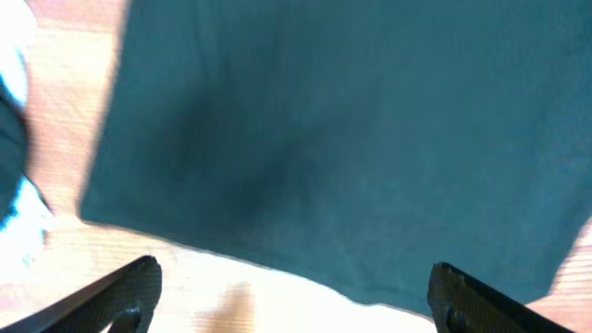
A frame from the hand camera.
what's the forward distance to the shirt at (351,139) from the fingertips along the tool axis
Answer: 19.3 centimeters
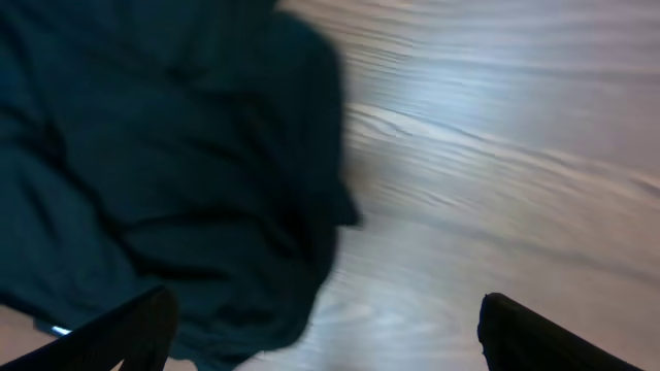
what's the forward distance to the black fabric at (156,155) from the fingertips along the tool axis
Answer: 16.8 centimeters
